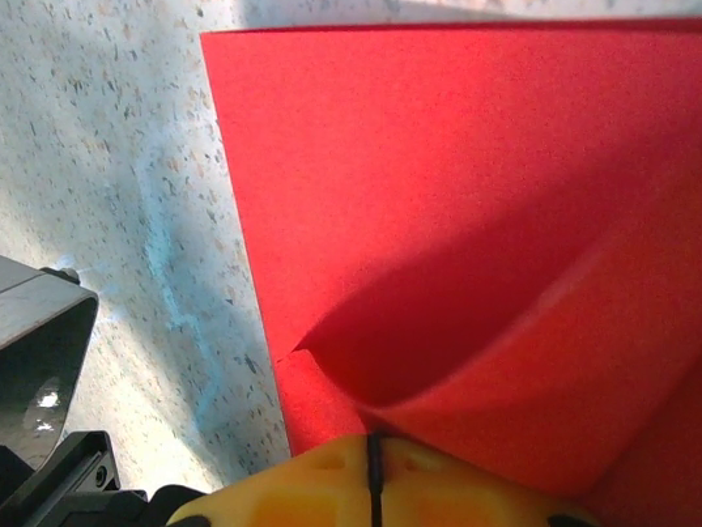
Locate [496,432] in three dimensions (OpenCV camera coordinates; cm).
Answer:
(2.1, 2.4, 7.2)

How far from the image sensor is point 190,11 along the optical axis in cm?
9.0

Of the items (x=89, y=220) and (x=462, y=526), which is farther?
(x=89, y=220)

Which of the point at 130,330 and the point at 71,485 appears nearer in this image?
the point at 71,485

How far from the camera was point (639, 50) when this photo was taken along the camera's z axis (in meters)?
0.042

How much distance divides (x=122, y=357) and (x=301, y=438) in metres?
0.135

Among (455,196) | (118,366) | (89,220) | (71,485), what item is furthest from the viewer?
(118,366)

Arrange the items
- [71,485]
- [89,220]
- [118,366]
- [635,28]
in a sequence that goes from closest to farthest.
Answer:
[635,28] → [71,485] → [89,220] → [118,366]

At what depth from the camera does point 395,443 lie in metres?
0.083

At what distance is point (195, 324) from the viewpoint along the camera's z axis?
0.140 metres

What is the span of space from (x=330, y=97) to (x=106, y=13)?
7.4 centimetres

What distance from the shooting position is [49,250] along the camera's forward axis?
0.819 feet

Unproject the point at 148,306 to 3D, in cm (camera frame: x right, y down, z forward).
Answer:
(-6.5, 1.4, 16.5)

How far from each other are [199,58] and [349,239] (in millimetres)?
44

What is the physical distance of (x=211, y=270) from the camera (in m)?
0.120

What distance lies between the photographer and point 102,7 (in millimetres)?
114

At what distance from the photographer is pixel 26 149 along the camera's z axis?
0.211m

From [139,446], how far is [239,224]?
0.201 metres

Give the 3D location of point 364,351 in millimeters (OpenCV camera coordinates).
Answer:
(2, 15, 88)

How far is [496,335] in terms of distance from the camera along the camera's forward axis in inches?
2.61

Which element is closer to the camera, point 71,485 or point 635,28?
point 635,28

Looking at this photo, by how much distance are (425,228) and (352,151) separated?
15 millimetres

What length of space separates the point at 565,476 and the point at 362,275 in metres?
0.040
